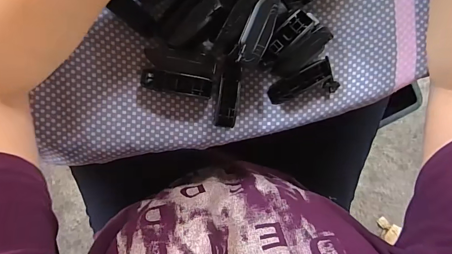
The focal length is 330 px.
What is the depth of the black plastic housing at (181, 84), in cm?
26.3
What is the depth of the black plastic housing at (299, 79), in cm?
27.1
